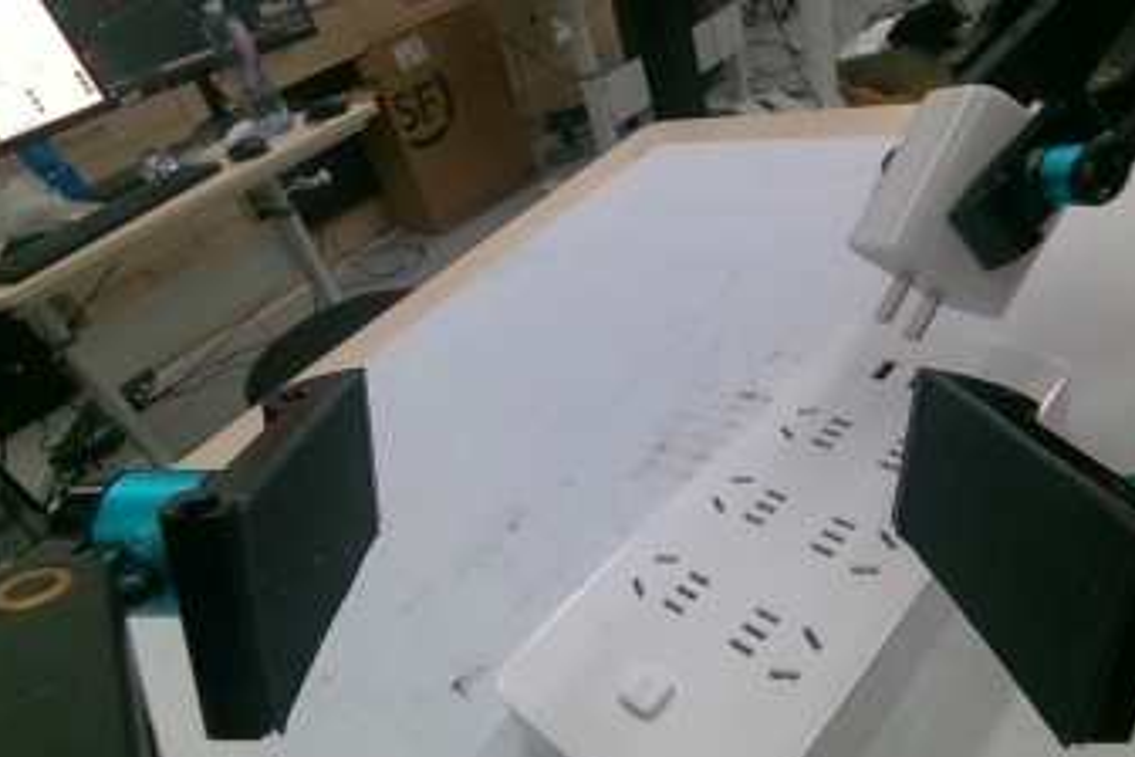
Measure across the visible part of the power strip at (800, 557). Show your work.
True size ≈ 9.2 cm
Opposite edges: (709, 465), (911, 670)
Size in the image = √((911 - 709)² + (670 - 465)²) = 288 px
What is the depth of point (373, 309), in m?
1.144
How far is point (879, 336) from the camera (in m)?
0.302
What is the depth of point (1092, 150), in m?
0.175
